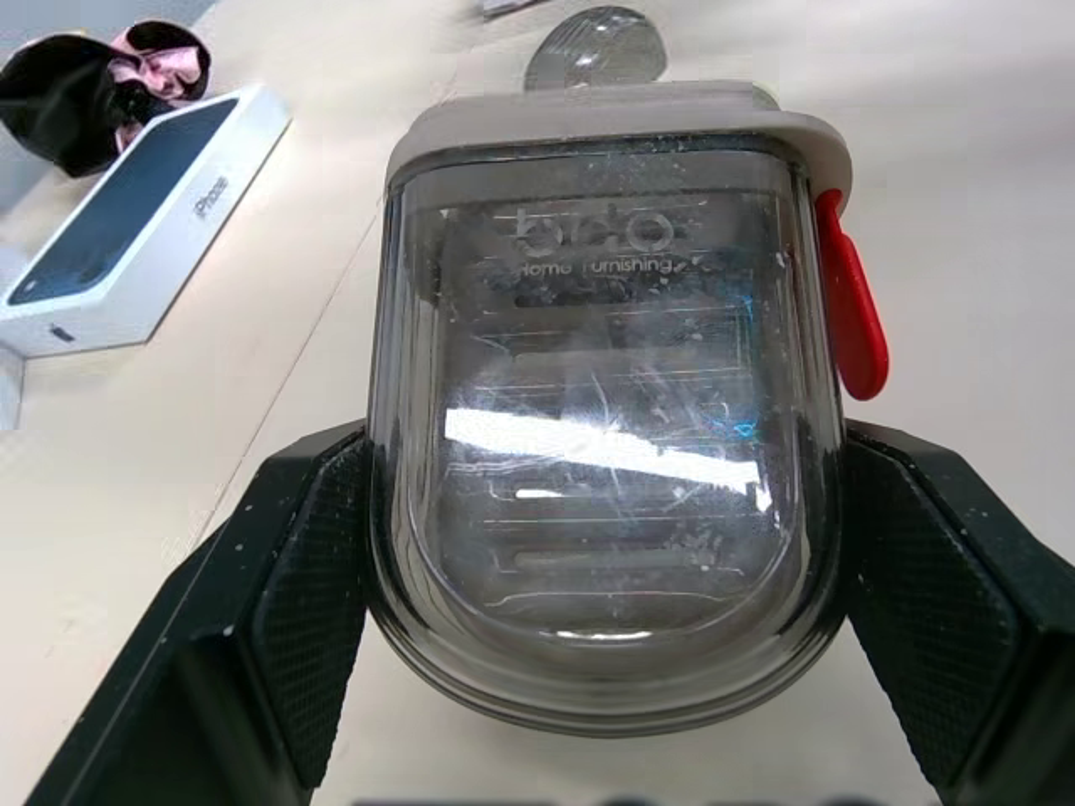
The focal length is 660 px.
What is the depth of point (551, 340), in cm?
9.3
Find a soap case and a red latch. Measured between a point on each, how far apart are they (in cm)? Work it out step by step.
Soap case: pixel (605, 418), depth ≈ 8.9 cm
Red latch: pixel (854, 311), depth ≈ 9.6 cm
Offset across the image ≈ 4.0 cm
Depth offset = 9.6 − 8.9 = 0.7 cm
Total distance = √(offset across the image² + depth offset²) = √(4.0² + 0.7²) = 4.1 cm
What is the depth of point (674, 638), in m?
0.08
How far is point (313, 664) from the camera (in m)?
0.07
